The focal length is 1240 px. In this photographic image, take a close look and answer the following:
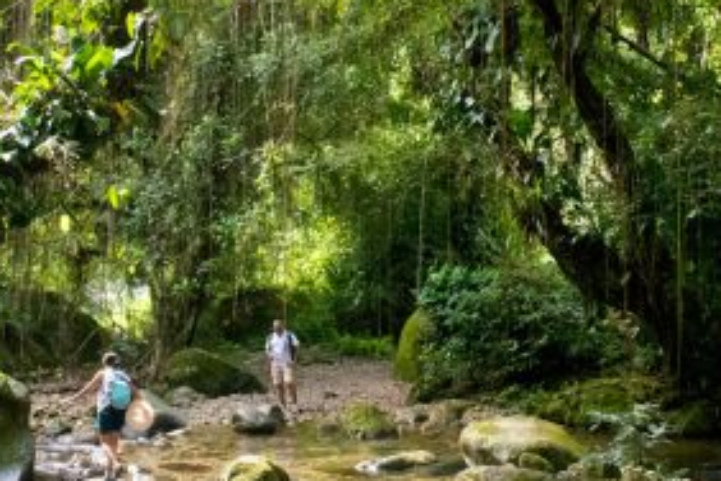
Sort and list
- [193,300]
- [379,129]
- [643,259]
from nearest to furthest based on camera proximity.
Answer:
[643,259], [379,129], [193,300]

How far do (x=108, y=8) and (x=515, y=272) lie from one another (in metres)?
9.99

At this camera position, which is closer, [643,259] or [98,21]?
[98,21]

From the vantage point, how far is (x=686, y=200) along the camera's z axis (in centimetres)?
1233

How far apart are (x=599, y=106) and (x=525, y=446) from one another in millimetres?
3387

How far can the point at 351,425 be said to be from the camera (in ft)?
49.1

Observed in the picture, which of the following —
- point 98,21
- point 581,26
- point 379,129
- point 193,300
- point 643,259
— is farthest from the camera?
point 193,300

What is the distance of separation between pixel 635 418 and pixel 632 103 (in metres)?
3.20

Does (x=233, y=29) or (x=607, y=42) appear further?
(x=233, y=29)

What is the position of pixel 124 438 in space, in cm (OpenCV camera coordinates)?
(-280, 234, 1458)

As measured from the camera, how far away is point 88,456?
42.4 feet

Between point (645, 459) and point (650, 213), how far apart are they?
2.70m

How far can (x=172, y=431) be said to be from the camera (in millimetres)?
15424

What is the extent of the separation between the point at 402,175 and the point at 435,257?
228 inches

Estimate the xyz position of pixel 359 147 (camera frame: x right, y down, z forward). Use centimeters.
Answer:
(-2, -122, 1613)

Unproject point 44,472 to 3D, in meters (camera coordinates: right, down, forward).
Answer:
(-2.98, 2.18, 11.62)

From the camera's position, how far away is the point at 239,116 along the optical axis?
1884cm

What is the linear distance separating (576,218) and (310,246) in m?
8.32

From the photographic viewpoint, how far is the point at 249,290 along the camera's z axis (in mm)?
23625

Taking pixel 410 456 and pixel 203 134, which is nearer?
pixel 410 456

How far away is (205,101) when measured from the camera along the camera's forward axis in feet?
61.2

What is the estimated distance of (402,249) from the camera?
23046mm

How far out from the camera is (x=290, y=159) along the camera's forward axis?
1756 cm
